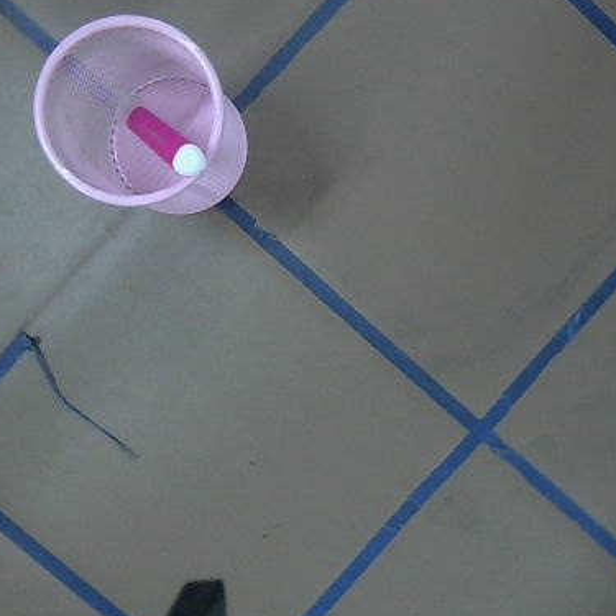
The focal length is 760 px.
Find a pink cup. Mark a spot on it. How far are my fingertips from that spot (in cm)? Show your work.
Where the fingertips would meet: at (455, 599), depth ≈ 16.0 cm
Pink cup: at (119, 64), depth ≈ 39.9 cm
Forward = object depth − fingertip depth = 39.9 − 16.0 = 23.9 cm
Right of the fingertips ≈ -16.1 cm
Down from the fingertips ≈ -19.1 cm
Distance = √(forward² + right² + down²) = √(23.9² + (-16.1)² + (-19.1)²) = 34.6 cm
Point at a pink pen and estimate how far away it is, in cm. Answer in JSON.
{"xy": [188, 161], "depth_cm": 35.1}
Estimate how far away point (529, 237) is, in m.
0.475
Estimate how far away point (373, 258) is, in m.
0.471
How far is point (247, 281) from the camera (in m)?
0.467
